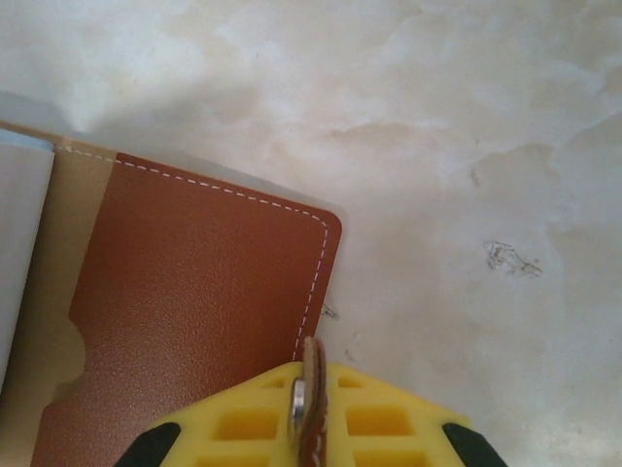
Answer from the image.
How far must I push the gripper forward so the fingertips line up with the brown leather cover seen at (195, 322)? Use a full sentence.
The forward distance from the fingertips along the tool axis to the brown leather cover seen at (195, 322) is 0.012 metres.
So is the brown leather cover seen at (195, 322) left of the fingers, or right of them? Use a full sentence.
The brown leather cover seen at (195, 322) is positioned to the gripper's left.
